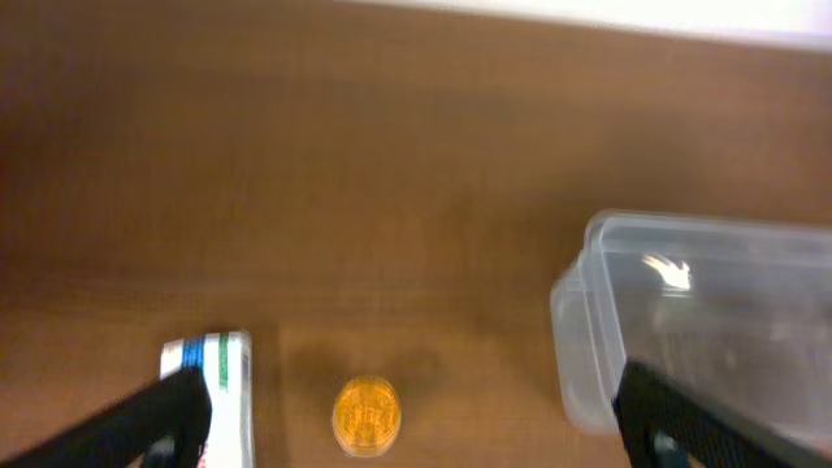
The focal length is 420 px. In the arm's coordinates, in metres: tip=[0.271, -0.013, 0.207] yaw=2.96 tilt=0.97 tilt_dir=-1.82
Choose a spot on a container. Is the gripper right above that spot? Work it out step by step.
Container: pixel (694, 294)
Spot straight below the gripper: (384, 436)
Offset right in the image ≈ 0.271 m
Offset up in the image ≈ 0.120 m
Image right, in the arm's axes = (cos(yaw), sin(yaw)) = (cos(2.96), sin(2.96)) = (-0.984, 0.181)
Image up, in the arm's axes = (-sin(yaw), cos(yaw)) = (-0.181, -0.984)
Move = offset right × image right + offset up × image up = 0.271 × (-0.984, 0.181) + 0.120 × (-0.181, -0.984) = (-0.288, -0.069) m
Target = tip + move = (0.271, -0.013) + (-0.288, -0.069) = (-0.017, -0.082) m
Length of the move = √((-0.288)² + (-0.069)²) = 0.296 m
Lined up (within 0.02 m)? 0.296 ≥ 0.02, so no
